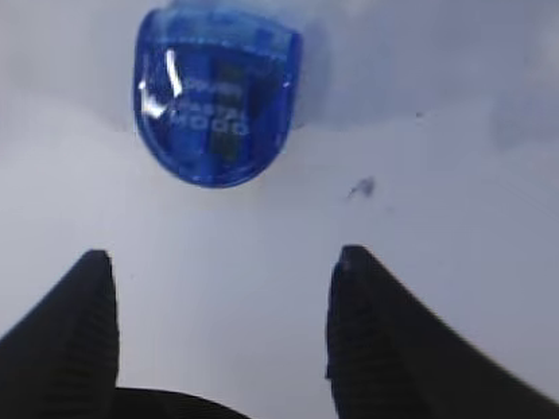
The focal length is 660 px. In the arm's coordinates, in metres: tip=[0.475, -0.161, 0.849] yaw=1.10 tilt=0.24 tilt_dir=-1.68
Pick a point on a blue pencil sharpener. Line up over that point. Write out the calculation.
Blue pencil sharpener: pixel (217, 72)
Going straight down, the gripper lands at: (247, 172)
Gap right in the image: about -0.007 m
Gap up in the image: about 0.022 m
Image right, in the arm's axes = (cos(yaw), sin(yaw)) = (cos(1.10), sin(1.10)) = (0.454, 0.891)
Image up, in the arm's axes = (-sin(yaw), cos(yaw)) = (-0.891, 0.454)
Move = gap right * image right + gap up * image up = -0.007 * (0.454, 0.891) + 0.022 * (-0.891, 0.454) = (-0.023, 0.004) m
Goal = tip + move = (0.475, -0.161) + (-0.023, 0.004) = (0.452, -0.157) m
Length of the move = sqrt((-0.023)^2 + 0.004^2) = 0.023 m
Lined up already (within 0.02 m)? 0.023 >= 0.02, so no
